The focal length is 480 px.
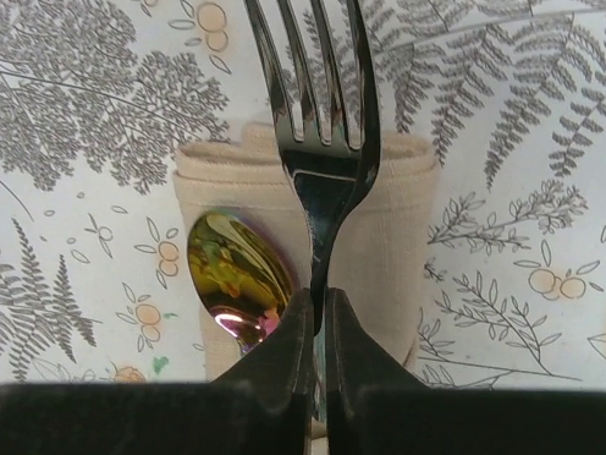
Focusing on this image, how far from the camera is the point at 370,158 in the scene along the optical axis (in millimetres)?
123

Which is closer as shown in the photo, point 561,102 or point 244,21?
point 561,102

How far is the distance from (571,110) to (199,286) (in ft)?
0.45

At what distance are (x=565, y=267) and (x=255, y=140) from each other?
0.389 ft

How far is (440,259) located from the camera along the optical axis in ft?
0.57

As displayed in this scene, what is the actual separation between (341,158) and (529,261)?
87mm

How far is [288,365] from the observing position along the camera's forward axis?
8.6 centimetres

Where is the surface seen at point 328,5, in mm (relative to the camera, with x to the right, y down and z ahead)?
(8, -73, 159)

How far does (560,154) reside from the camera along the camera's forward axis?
0.15m

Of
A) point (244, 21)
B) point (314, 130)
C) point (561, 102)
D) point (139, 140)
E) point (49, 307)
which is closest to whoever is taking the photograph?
point (314, 130)

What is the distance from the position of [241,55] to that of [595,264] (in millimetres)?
143

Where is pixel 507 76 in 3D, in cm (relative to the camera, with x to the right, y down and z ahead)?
(6.5, -4.8, 14.9)

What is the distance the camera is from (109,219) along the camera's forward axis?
0.21 m

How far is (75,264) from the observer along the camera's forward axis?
0.23 metres

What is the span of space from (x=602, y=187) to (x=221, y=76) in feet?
0.45

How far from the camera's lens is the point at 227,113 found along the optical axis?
181 millimetres

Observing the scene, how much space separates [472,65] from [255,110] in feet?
0.25

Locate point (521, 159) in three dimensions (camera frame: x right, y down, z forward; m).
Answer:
(0.072, -0.022, 0.155)

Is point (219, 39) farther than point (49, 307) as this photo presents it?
No

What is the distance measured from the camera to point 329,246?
129 mm

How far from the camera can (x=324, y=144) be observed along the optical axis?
0.402 ft

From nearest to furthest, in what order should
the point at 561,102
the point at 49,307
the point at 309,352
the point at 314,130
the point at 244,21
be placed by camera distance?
the point at 309,352, the point at 314,130, the point at 561,102, the point at 244,21, the point at 49,307

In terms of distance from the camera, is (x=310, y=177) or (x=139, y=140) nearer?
(x=310, y=177)
